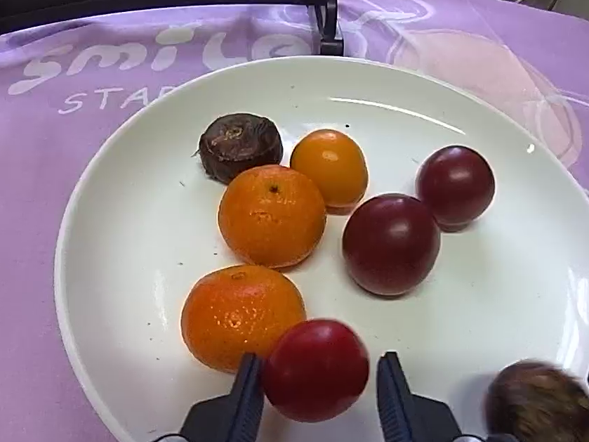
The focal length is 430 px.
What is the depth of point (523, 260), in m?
0.204
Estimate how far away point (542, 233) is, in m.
0.211
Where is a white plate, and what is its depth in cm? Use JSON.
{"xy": [529, 281], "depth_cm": 19.8}
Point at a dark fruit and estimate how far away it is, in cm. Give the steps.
Position in the image: (389, 243)
Edge pixels: (391, 194), (391, 295)
Size in pixels = 295 - 194 = 101 px
Real size: about 4.0 cm
Distance = focal length * real size / size in pixels = 430 * 4.0 / 101 = 17.0 cm
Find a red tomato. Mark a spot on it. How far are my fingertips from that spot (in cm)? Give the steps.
Where the fingertips would meet: at (318, 372), depth: about 13.1 cm
Red tomato: at (315, 373), depth: about 10.6 cm
Ahead = object depth - fingertip depth = 10.6 - 13.1 = -2.5 cm
Right of the fingertips: about -0.1 cm
Down from the fingertips: about -0.6 cm
Total distance = sqrt(ahead^2 + right^2 + down^2) = sqrt((-2.5)^2 + (-0.1)^2 + (-0.6)^2) = 2.6 cm
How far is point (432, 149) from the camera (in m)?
0.241
